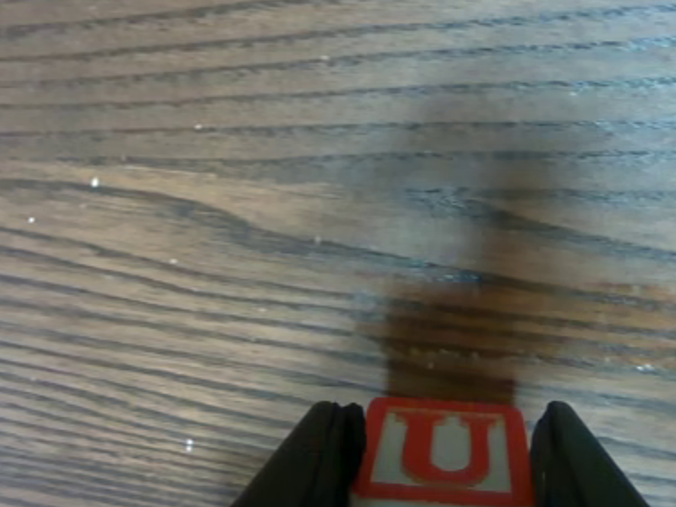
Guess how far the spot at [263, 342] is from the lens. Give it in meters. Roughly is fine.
0.14
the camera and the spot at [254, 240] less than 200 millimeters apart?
Yes.
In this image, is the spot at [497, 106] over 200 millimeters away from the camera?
No.
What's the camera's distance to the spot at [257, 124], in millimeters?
131
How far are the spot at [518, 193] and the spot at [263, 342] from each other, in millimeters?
66
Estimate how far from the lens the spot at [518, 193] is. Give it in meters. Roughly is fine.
0.12
